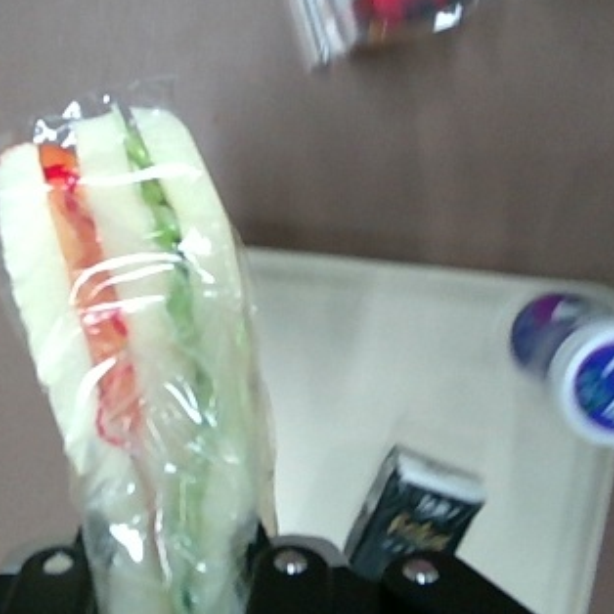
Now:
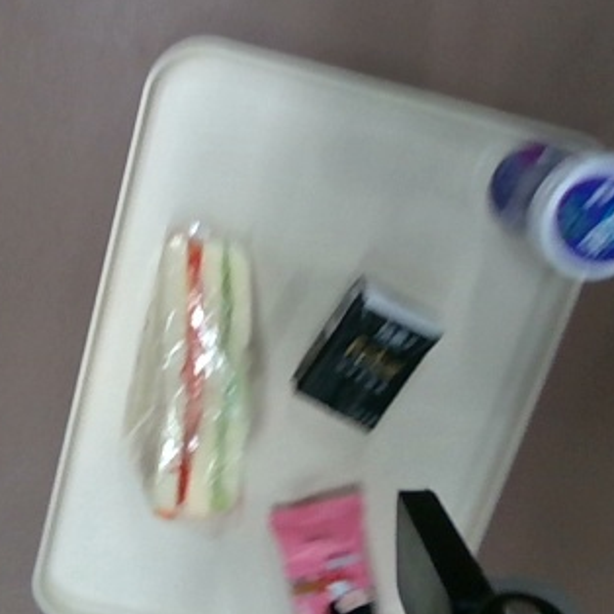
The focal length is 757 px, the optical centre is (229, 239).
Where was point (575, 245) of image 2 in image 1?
[601, 413]
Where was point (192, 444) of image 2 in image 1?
out of view
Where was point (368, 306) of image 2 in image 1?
[405, 479]
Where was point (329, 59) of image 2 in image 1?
[329, 242]
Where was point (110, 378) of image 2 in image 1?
hidden
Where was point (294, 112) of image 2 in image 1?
[302, 297]
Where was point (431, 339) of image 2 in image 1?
[475, 505]
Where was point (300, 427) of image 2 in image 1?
hidden
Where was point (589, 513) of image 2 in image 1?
out of view
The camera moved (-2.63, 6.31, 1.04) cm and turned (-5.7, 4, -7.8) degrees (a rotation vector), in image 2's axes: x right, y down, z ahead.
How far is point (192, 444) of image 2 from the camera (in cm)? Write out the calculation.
In image 1: out of view, so can't triangulate
Estimated depth ≈ 43.6 cm
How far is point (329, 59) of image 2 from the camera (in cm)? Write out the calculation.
In image 1: (329, 242)
Lens distortion: small
Corrected for the turn = (329, 242) rotated by (5.7, -4, 7.8) degrees = (280, 177)
Parallax in y = 177 − 59 = 118 px
Pixels from centre = 177 − 239 = -62 px
Depth = (focal length × move down − pixels from centre × move ahead) / parallax = (757 × 6.31 − (-62) × 1.04) / 118 = (4776.67 − (-64.48)) / 118 = 4841.15 / 118 = 41.0 cm
